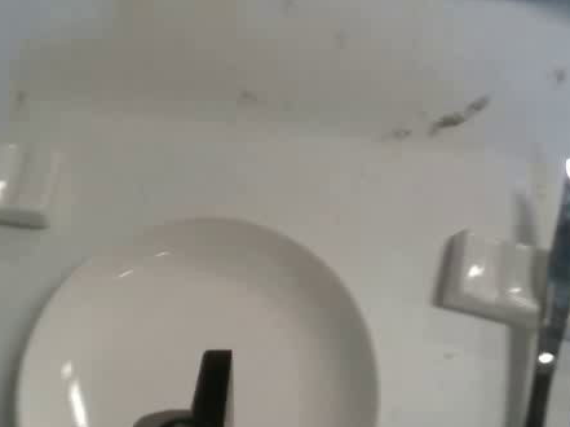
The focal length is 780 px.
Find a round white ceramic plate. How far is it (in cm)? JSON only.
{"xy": [123, 333], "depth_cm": 41.7}
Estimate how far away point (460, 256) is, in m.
0.438
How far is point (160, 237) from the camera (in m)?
0.416
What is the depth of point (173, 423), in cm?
13.2
